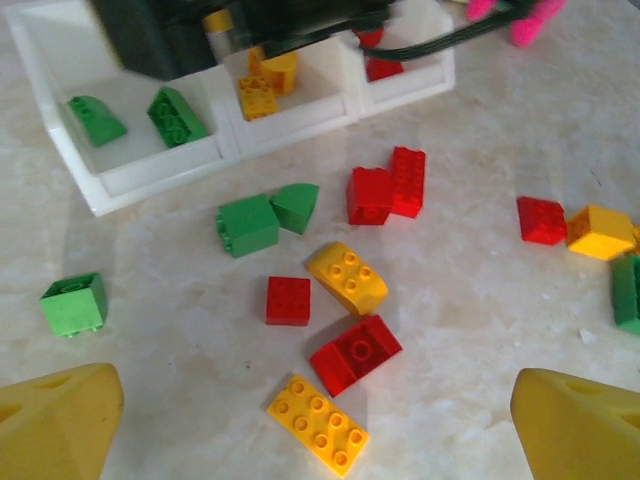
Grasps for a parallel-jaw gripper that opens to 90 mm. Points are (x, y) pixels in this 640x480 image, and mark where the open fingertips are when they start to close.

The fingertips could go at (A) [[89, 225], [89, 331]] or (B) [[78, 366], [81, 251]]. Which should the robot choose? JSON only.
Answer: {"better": "B", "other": "blocked"}

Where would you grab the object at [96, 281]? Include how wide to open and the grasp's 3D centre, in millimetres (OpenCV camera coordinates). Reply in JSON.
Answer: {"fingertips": [[37, 315], [121, 296]], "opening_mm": 55, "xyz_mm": [-165, 44, 276]}

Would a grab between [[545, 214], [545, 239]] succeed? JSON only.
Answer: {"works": false, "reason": "too_narrow"}

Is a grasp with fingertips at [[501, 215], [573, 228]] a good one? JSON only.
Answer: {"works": false, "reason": "blocked"}

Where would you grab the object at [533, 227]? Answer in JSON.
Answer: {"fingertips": [[532, 190], [546, 261]]}

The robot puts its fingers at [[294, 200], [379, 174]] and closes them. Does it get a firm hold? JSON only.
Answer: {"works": false, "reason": "slips"}

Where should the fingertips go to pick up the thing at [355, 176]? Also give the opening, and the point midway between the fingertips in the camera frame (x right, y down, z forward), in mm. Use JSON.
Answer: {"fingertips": [[335, 201], [397, 203]], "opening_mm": 56, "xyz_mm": [47, -36, 348]}

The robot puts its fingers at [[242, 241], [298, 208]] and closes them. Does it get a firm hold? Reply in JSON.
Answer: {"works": false, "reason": "too_narrow"}

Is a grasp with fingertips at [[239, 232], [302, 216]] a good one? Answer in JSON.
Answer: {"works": false, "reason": "too_narrow"}

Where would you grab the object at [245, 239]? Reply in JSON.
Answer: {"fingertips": [[243, 197], [285, 258]]}

